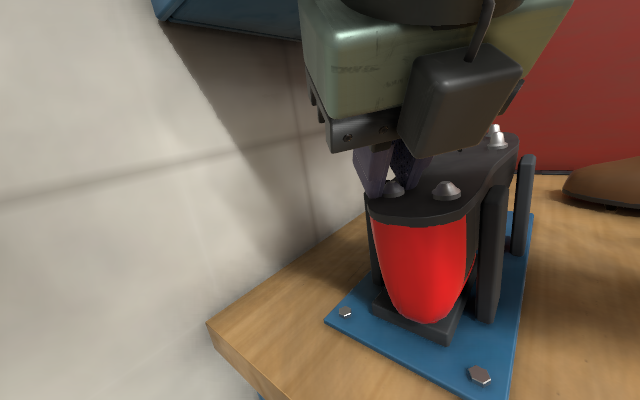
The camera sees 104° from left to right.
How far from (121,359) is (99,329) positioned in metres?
0.033

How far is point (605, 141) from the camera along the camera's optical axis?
439mm

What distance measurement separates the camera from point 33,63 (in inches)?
5.96

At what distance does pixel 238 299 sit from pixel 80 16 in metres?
0.260

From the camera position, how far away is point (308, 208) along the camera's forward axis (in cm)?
34.6

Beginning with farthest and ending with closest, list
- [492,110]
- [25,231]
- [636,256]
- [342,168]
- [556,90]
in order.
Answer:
1. [556,90]
2. [342,168]
3. [636,256]
4. [25,231]
5. [492,110]

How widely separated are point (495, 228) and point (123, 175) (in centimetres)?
26.5

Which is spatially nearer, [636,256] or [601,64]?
[636,256]

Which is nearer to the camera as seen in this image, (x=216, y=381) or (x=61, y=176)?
(x=61, y=176)

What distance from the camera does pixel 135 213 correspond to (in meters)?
0.197

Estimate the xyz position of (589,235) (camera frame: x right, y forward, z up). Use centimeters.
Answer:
(30.6, 28.5, -4.0)

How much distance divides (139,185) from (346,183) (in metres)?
0.281

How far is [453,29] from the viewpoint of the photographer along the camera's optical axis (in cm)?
8.8

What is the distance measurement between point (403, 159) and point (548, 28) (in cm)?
9.0

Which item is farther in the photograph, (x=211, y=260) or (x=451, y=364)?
(x=211, y=260)

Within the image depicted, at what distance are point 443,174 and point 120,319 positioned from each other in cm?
28.1

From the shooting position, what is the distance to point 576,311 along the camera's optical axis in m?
0.195

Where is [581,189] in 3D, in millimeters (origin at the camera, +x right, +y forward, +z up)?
(357, 343, 14)

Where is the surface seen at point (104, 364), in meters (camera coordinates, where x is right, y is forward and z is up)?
(-0.164, 0.191, -0.126)

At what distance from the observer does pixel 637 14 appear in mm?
377

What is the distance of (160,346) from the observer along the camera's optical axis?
0.722ft

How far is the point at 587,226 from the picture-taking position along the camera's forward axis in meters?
0.302

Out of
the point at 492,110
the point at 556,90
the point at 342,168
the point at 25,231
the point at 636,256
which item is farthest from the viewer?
the point at 556,90
